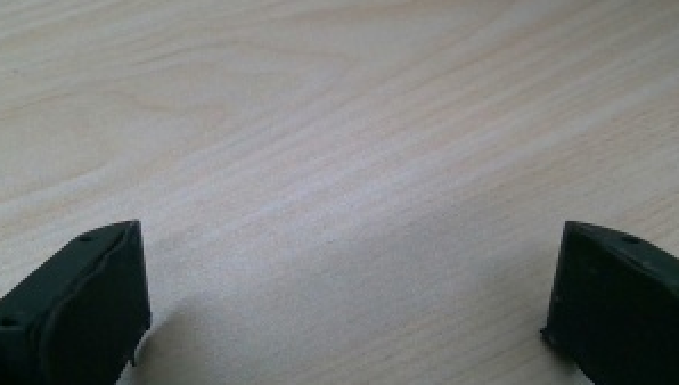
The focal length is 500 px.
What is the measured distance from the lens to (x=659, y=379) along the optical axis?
70 millimetres

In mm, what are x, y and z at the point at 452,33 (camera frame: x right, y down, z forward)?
(32, -46, 149)

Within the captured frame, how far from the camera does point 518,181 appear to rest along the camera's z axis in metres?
0.123

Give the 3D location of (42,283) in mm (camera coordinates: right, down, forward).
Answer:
(-42, 13, 66)

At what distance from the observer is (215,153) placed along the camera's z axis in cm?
12.6

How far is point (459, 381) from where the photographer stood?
3.88 inches

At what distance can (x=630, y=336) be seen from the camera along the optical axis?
7.5cm

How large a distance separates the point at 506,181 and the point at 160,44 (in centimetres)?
10.5

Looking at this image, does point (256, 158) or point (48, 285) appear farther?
point (256, 158)

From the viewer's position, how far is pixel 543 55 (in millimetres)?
145

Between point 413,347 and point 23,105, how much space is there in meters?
0.123

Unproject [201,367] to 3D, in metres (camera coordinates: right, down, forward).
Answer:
(-0.029, 0.036, 0.099)

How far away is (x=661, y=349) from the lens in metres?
0.070

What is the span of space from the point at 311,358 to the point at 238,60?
0.286 ft

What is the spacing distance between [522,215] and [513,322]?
1.04 inches

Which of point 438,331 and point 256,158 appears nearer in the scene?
point 438,331

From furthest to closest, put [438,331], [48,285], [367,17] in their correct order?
[367,17]
[438,331]
[48,285]

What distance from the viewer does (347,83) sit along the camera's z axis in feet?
0.456

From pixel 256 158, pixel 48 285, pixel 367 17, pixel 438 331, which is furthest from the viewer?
pixel 367 17

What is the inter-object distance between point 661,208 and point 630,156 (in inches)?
0.60

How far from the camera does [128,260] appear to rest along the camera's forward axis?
81 mm

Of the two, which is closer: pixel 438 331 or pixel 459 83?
pixel 438 331
